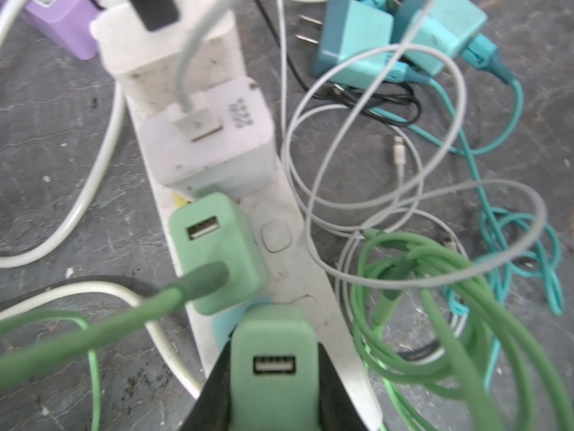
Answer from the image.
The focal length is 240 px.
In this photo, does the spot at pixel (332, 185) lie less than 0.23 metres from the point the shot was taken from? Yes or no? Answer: yes
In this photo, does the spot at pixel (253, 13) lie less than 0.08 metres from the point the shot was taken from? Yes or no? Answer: no
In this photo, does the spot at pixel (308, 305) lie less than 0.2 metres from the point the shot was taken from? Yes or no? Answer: yes
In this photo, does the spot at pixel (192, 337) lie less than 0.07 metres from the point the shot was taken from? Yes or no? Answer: no
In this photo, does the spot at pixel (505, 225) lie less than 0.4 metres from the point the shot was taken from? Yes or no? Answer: yes
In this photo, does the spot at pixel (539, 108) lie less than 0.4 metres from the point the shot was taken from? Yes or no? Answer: yes
